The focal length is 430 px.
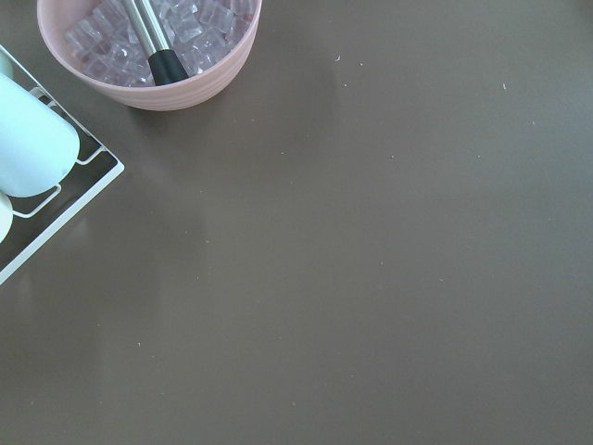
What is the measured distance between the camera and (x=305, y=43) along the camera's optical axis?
1.567 ft

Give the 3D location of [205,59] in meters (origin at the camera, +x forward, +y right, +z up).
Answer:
(0.404, -0.086, 0.155)

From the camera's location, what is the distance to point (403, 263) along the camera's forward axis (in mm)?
415

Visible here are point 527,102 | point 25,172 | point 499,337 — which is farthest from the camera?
point 527,102

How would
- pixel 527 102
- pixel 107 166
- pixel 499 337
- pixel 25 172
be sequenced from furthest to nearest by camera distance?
pixel 527 102 > pixel 107 166 > pixel 499 337 > pixel 25 172

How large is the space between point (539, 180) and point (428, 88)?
0.149 meters

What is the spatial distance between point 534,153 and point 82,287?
469 mm

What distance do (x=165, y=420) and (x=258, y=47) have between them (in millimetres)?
387

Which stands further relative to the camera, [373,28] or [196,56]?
[373,28]

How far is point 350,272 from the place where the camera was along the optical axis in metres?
0.413

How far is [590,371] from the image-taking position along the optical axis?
39.2cm

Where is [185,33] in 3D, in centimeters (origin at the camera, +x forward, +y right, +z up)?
(41.5, -10.7, 18.4)

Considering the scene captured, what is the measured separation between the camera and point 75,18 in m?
0.410

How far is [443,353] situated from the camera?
39.5 cm

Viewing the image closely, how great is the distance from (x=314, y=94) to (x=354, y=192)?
118 millimetres

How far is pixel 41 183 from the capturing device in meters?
0.340

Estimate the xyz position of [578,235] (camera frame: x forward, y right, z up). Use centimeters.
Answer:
(42.5, 27.8, -1.1)

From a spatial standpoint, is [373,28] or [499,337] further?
[373,28]

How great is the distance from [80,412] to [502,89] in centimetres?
52.5

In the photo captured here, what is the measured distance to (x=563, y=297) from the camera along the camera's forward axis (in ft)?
1.343

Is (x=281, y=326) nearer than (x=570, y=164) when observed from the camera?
Yes

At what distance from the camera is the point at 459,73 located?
1.542ft

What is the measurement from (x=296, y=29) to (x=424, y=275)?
0.302 m
